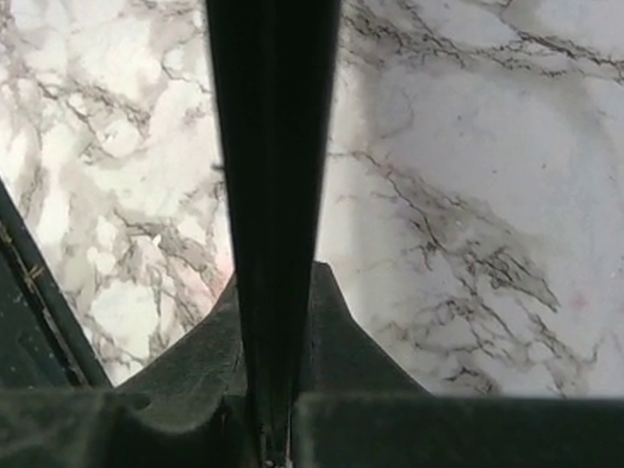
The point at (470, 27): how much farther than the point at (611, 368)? 3.0 inches
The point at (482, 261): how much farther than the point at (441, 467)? 11.4 inches
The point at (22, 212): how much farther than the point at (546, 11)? 5.0 inches
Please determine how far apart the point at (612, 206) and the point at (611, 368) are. 2.9 inches
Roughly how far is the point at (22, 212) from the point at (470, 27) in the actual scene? 12.9 inches
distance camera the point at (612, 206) 11.9 inches
